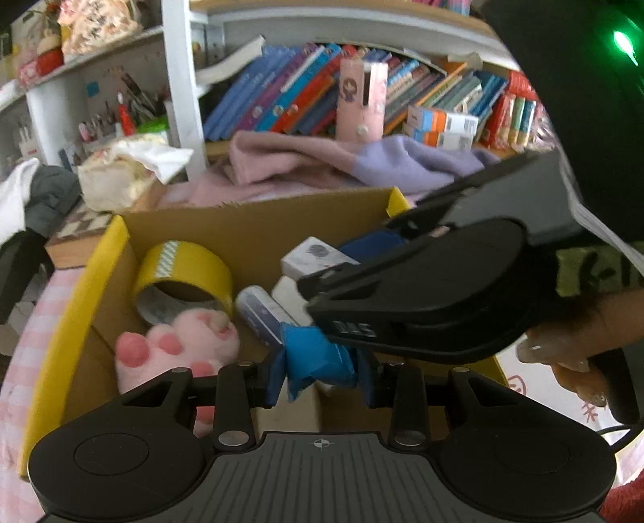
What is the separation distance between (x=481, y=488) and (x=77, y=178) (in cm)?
67.2

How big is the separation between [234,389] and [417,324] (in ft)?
0.181

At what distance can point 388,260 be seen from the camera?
100 millimetres

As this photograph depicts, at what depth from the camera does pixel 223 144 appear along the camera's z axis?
50.9cm

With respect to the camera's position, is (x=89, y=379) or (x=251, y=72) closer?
(x=89, y=379)

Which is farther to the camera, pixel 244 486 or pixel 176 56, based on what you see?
pixel 176 56

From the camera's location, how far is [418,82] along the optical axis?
48.2 cm

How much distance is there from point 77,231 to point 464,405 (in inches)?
18.01

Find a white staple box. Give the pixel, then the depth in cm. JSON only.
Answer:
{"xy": [314, 257], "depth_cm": 18.9}

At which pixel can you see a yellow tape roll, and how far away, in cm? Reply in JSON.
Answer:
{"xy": [185, 265], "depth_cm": 21.5}

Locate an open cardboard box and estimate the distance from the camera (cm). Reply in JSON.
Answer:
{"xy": [116, 241], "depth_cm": 19.6}

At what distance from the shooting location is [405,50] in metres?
0.436

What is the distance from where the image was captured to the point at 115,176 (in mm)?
298

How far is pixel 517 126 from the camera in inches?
23.34

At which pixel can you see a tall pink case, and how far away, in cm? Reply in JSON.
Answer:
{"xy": [362, 100], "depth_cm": 42.4}

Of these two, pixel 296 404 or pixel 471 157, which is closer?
pixel 296 404

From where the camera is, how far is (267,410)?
0.187 m

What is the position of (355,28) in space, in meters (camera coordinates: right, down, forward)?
(0.072, -0.563, 0.502)

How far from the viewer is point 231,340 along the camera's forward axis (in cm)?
20.7

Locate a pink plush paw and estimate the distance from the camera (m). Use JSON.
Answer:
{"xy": [177, 347], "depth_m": 0.171}

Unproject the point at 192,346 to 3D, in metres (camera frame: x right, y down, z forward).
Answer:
(-0.086, 0.045, 0.180)

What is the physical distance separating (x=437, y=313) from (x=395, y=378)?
37mm
